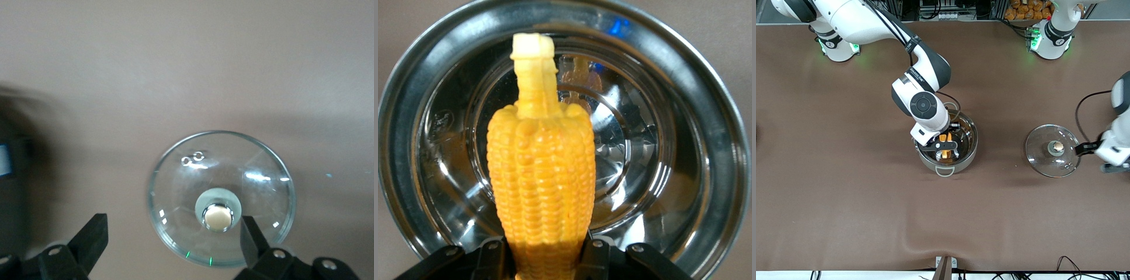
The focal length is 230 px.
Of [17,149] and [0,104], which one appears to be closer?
[17,149]

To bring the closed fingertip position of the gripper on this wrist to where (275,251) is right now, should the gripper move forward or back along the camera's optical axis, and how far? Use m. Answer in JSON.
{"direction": "back", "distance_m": 0.057}

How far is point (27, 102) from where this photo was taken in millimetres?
388

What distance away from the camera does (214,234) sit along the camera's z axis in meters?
0.390

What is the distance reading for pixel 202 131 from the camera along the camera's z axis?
36.5 cm

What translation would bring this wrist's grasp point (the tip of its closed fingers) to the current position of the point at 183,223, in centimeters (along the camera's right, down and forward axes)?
(0.1, 7.8, 22.9)

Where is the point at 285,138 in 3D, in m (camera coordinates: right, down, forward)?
(0.152, -0.006, 0.353)

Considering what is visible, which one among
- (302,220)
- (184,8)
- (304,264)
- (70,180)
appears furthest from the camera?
(70,180)

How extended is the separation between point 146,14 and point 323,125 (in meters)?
0.319

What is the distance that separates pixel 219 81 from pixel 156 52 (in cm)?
10.9

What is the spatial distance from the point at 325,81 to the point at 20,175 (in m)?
0.490

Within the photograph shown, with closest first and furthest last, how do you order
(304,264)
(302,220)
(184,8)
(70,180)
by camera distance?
(304,264) → (184,8) → (302,220) → (70,180)

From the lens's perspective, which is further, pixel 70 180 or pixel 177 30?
pixel 70 180

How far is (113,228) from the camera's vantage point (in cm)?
41.0

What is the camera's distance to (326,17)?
0.320m

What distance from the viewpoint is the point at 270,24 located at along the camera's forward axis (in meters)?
0.329

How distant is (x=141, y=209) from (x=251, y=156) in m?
0.209

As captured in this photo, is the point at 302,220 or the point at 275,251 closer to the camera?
the point at 275,251

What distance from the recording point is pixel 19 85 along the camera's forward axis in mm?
385

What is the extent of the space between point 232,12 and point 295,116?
0.593 ft

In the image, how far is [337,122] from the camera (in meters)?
0.341

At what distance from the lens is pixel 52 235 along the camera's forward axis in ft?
1.400

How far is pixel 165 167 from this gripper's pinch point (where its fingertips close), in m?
0.219

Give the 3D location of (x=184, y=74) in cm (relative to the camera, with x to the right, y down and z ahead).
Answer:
(-0.6, -10.6, 35.4)

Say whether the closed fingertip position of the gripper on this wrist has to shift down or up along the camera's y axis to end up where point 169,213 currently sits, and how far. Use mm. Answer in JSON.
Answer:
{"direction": "down", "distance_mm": 62}

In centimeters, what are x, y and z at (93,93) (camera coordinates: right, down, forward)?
(-15.8, -8.1, 37.4)

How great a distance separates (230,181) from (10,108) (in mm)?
402
